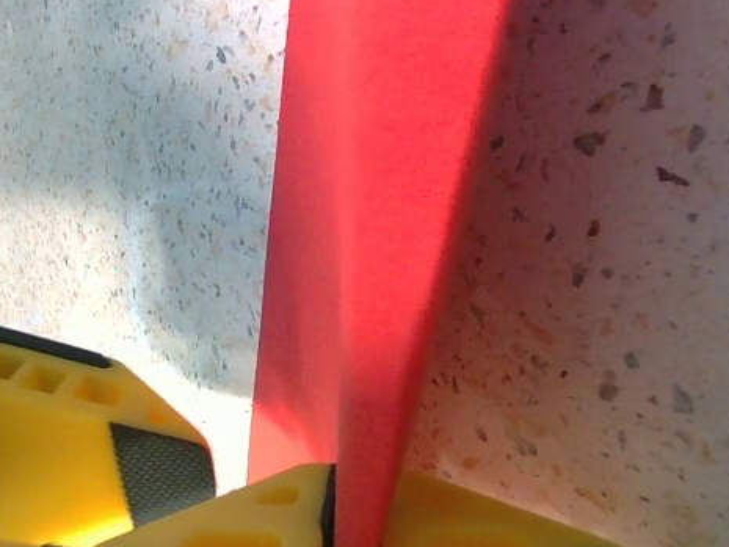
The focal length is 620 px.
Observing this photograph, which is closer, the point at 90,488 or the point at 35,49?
the point at 90,488

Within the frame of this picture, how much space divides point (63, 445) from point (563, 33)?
0.392ft

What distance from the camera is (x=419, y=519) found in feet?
0.236

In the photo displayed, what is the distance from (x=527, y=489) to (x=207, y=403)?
0.357ft

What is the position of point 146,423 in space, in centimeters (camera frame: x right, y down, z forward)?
(-4.6, 3.1, 12.7)

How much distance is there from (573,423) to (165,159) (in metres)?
0.136

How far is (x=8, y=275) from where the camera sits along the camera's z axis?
34.8 centimetres

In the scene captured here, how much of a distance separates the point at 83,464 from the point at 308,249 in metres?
0.065

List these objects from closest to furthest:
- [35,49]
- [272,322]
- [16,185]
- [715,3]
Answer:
[715,3] → [272,322] → [35,49] → [16,185]

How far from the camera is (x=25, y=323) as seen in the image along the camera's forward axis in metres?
0.333

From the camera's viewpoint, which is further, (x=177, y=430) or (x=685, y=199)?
(x=177, y=430)

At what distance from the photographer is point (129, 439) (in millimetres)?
125

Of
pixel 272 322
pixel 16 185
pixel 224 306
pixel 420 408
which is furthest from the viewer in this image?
pixel 16 185

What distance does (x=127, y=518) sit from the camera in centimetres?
13.1

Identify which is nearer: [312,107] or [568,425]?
[568,425]

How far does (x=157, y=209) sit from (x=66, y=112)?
0.084m

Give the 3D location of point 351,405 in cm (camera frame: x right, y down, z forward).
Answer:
(-0.1, 1.4, 6.3)

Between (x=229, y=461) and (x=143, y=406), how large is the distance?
5.2 cm

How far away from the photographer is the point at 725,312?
0.247ft

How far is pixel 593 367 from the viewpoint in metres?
0.089

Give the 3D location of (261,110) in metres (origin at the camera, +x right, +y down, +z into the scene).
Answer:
(-0.024, -0.037, 0.140)

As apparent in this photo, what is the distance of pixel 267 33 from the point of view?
0.133m

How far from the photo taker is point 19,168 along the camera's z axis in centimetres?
29.9
